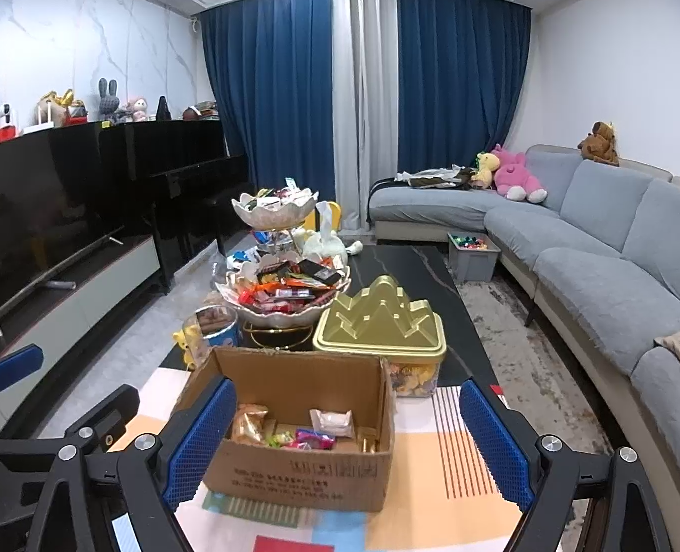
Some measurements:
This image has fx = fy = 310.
Input: Quick sanity check: the gold mountain-shaped lid seen at (381, 318) more than 60 centimetres out from the camera? (yes/no)
Output: No.
Input: Depth of the pink-wrapped sweet seen at (313, 438) from the viewer? No need to be exact. Say it as you would aloud.
Output: Thirty-seven centimetres.
Input: the depth at the pale pouch seen at (330, 421)? No need to be exact. Say it as you would aloud.
Output: Thirty-nine centimetres.
Input: I want to know how far the two-tier shell-shaped snack stand seen at (283, 291) is from the camera. No need to be exact. Say it as you would aloud.
Output: Fifty-nine centimetres.
Input: The spot at pixel (231, 52) — depth? No need to be exact. Say it as you would aloud.
Output: Two hundred fourteen centimetres.
Input: Who's closer to the camera, the spot at pixel (454, 405) or the spot at pixel (192, 103)?
Output: The spot at pixel (454, 405).
